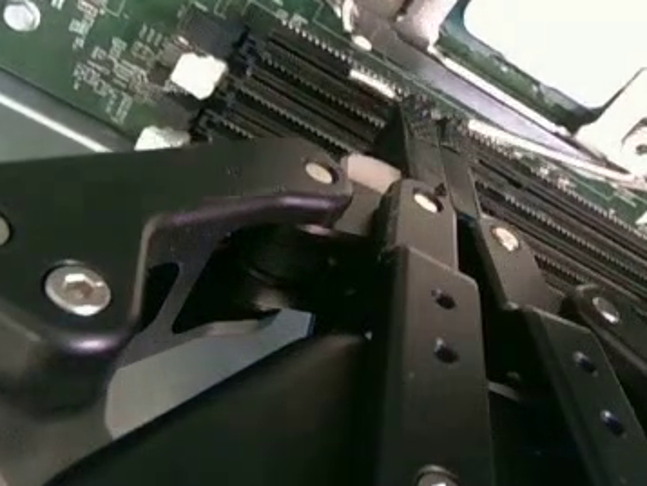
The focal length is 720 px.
How far away from the viewer does the surface at (287, 231) sit?
10.5 cm
Figure out the depth difference between the surface at (468, 176) and the closer surface at (171, 189)
4.8 cm
Could you estimate how far the surface at (67, 343) is from the camera?
6.7 cm
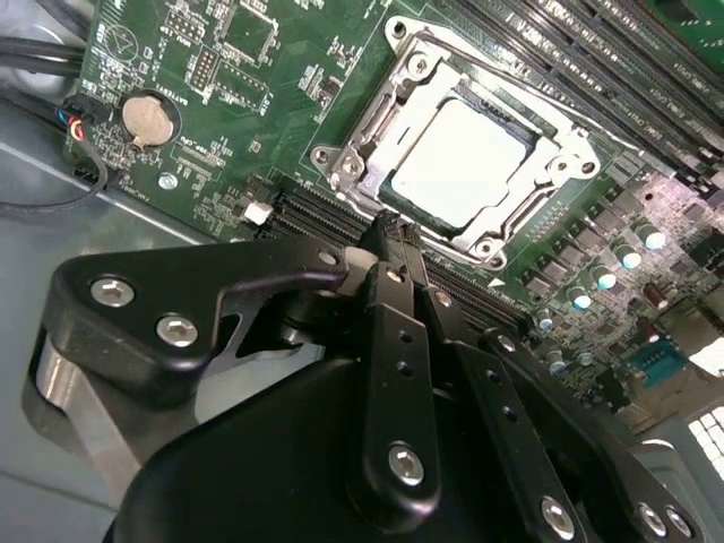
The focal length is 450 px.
How far away from the viewer does the cpu cover @ (386, 125) sit?
17.1 cm
Could you estimate how far the surface at (174, 138) is from the camera?
18.5 cm
